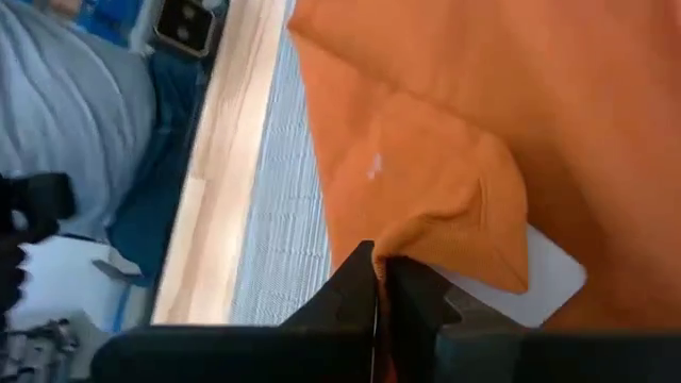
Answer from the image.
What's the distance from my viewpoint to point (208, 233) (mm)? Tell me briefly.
It's about 255 mm away.
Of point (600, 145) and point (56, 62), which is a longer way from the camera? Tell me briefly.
Point (56, 62), it's more distant.
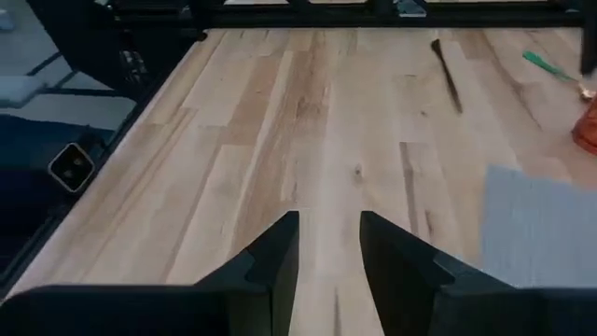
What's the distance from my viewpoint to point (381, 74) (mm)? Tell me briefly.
It's about 480 mm away.
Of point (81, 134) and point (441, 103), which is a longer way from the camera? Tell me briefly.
Point (441, 103), it's more distant.
